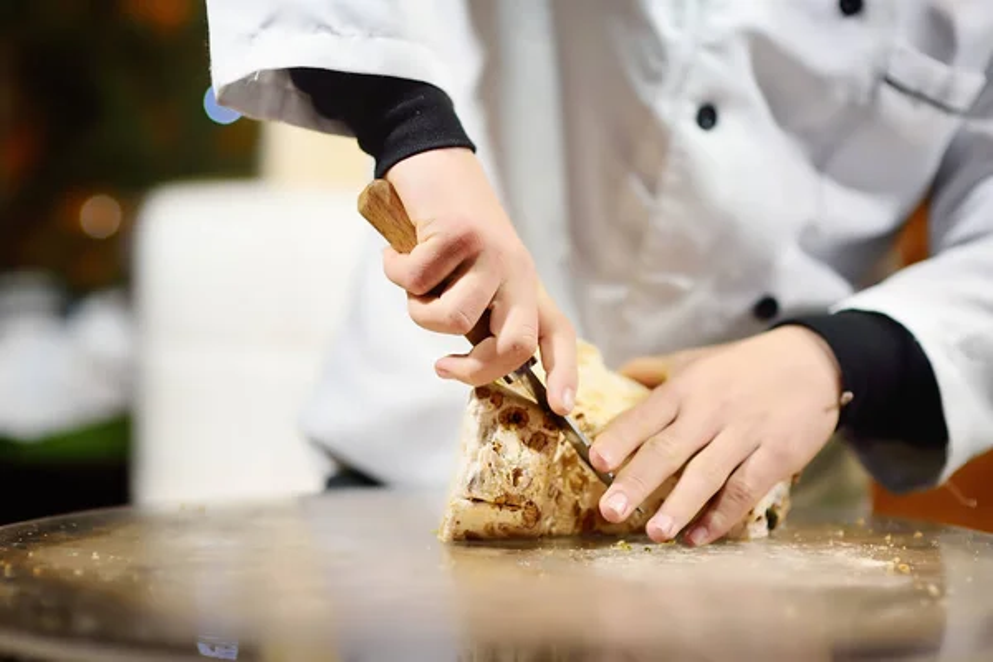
Input: Estimate depth: the spot at pixel 795,412. Use cm.
Output: About 99.3 cm
Input: Tell me the distance between the camera and the knife. Use cm.
Output: About 92.7 cm
Input: Of the wooden knife handle at 402,234 and the spot at pixel 889,172, which is a longer way from the camera?
Output: The spot at pixel 889,172
Input: What depth does the camera see the spot at pixel 790,15 at? Use cm.
Output: About 113.4 cm
Input: Check whether the distance from the camera to the spot at pixel 517,153 exceeds 200 cm.
Output: Nope
Input: Could you tell me how far apart the spot at pixel 795,412 and the spot at pixel 889,172 really are? Use cm.
Output: About 26.6 cm
